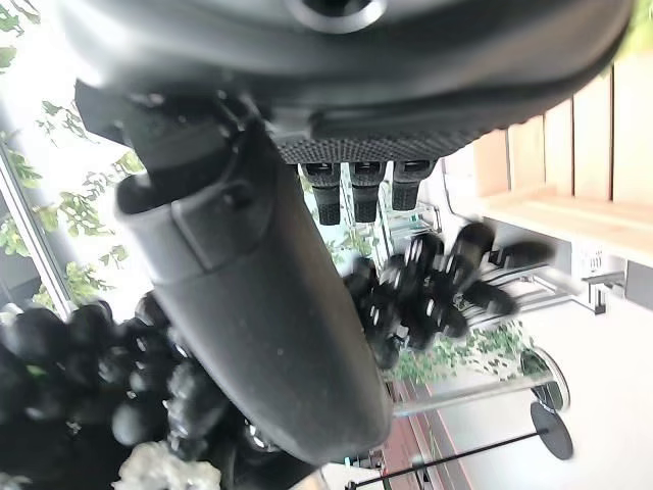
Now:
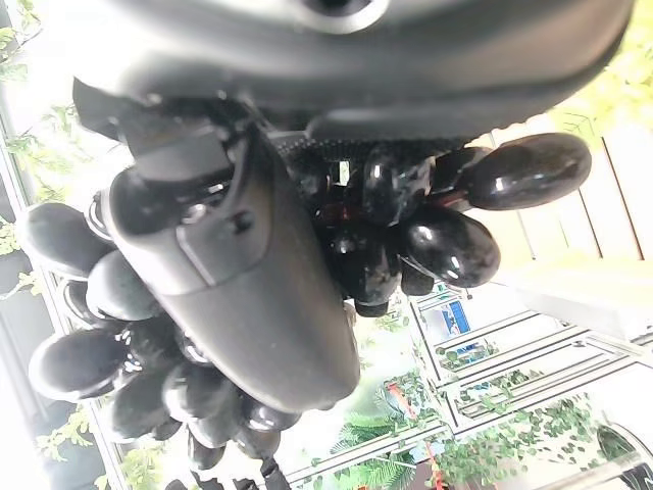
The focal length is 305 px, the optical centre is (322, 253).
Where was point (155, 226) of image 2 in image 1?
moved
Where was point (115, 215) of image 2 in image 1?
moved
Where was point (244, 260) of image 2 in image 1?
moved
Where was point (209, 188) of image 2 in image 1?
moved
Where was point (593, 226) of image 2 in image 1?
[575, 162]
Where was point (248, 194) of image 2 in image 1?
moved
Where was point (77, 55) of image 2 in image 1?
on the gripper
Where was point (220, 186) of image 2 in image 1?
moved
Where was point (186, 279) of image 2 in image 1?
moved
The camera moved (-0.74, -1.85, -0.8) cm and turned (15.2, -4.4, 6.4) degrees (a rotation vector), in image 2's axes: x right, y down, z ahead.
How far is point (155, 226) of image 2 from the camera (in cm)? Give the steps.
Match in image 1: it moved, so can't triangulate
Estimated depth ~ 5.3 cm
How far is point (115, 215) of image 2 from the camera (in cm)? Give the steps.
Match in image 1: it moved, so can't triangulate
Estimated depth ~ 5.3 cm
